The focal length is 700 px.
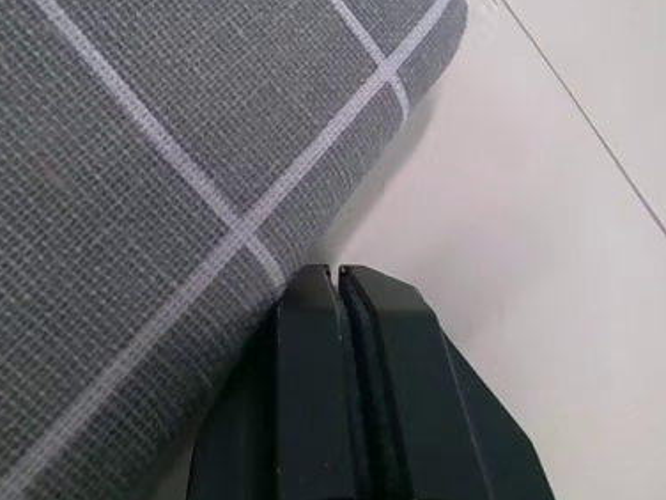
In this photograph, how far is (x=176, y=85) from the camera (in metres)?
0.078

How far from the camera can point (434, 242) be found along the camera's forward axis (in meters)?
0.119

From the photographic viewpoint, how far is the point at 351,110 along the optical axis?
0.310 feet

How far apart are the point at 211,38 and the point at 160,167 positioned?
0.73 inches

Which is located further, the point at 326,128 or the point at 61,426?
the point at 326,128

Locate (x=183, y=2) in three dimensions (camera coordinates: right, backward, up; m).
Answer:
(-0.018, -0.081, 0.029)

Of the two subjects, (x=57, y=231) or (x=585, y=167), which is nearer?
(x=57, y=231)

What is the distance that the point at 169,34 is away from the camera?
79mm

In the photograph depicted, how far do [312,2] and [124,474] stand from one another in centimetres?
6.4

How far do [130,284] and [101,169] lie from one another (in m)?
0.012

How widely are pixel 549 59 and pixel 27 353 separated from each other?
12.7cm

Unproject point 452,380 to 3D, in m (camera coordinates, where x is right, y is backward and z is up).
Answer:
(0.011, -0.068, -0.012)

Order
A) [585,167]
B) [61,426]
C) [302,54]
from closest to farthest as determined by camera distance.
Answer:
1. [61,426]
2. [302,54]
3. [585,167]

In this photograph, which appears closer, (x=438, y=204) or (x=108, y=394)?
(x=108, y=394)

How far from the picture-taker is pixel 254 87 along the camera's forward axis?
0.085m

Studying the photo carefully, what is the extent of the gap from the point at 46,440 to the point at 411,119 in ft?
0.276

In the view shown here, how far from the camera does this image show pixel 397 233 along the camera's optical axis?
115mm

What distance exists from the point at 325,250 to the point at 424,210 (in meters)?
0.024

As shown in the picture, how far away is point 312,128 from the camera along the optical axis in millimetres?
89

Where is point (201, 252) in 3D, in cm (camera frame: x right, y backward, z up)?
(-1.5, -7.6, 0.0)

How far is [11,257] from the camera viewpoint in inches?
2.55

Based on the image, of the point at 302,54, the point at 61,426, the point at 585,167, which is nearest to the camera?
the point at 61,426

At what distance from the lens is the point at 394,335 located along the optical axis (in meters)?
0.072
